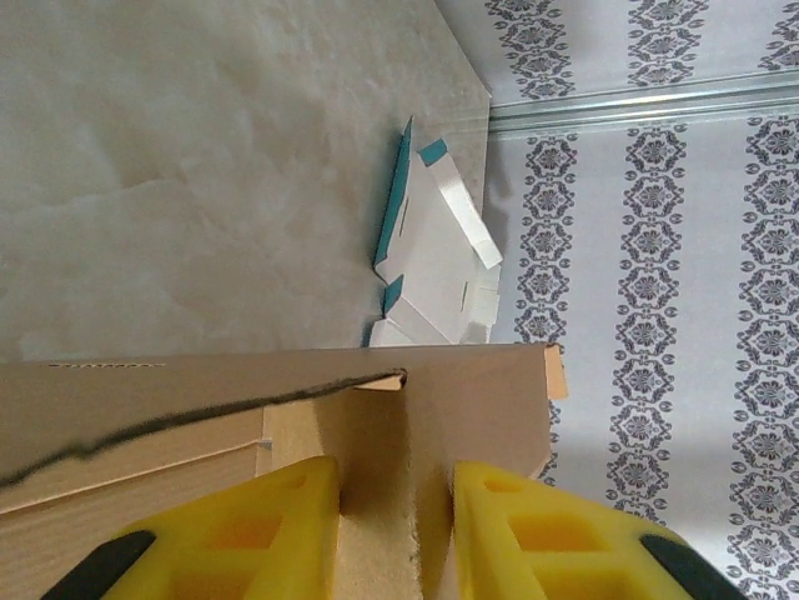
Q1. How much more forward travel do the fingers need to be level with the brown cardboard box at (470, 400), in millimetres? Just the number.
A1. 25

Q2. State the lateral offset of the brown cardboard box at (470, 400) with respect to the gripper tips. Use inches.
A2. right by 0.7

